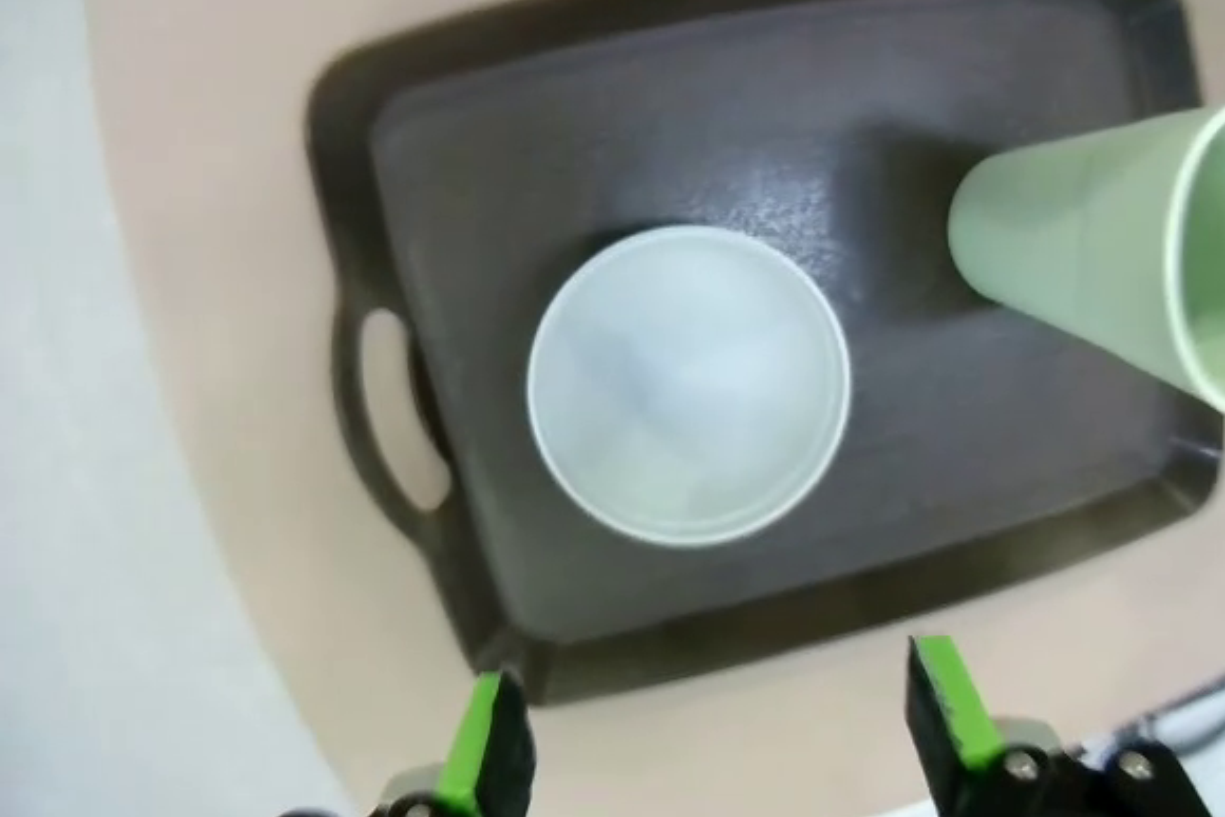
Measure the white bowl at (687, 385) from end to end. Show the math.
Actual span ≈ 12.5 cm
Opposite edges: (526, 387), (850, 387)
Apparent span = 850 - 526 = 324 px
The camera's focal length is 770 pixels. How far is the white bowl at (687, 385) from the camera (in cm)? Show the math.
Depth = focal length * actual span / apparent span = 770 * 12.5 / 324 = 29.7 cm
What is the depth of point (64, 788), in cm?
32.6
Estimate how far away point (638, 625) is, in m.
0.342
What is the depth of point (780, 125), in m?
0.296
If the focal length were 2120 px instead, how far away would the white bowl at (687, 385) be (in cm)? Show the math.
Depth = focal length * actual span / apparent span = 2120 * 12.5 / 324 = 81.8 cm
